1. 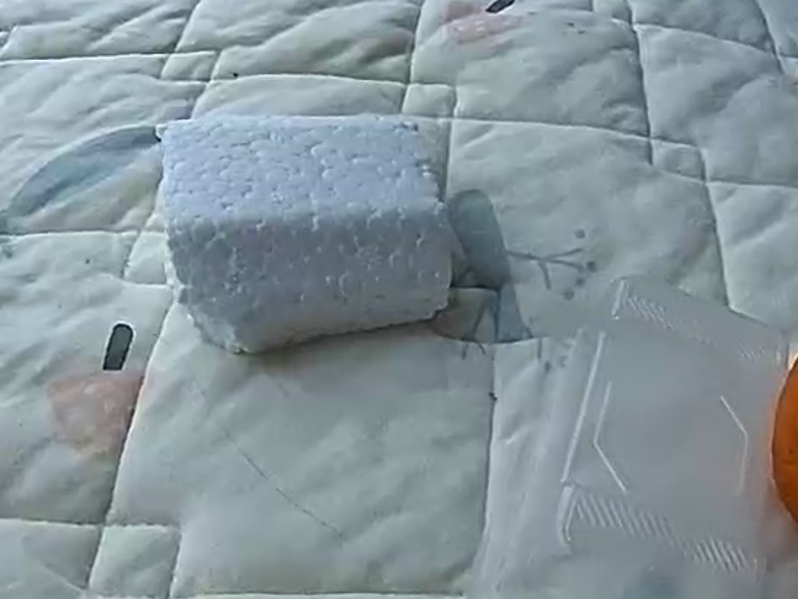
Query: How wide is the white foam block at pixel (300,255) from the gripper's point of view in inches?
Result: 2.4
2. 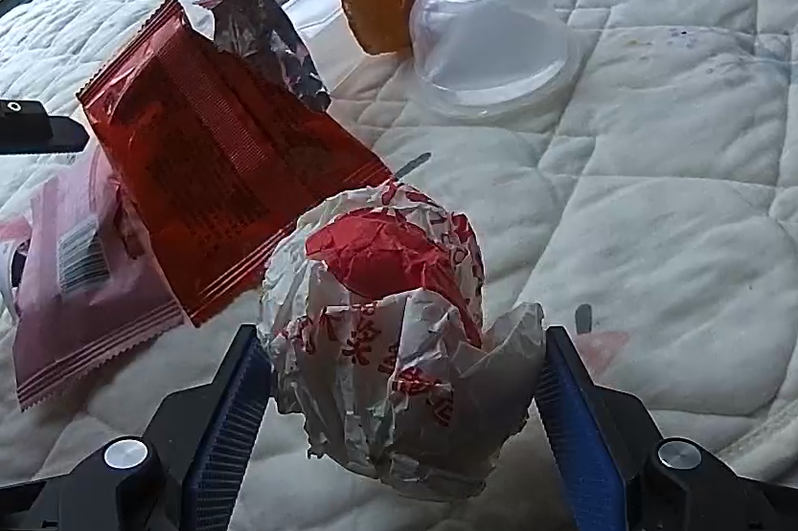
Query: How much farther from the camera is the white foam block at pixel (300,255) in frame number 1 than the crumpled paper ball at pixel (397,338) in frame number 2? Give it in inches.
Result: 3.6
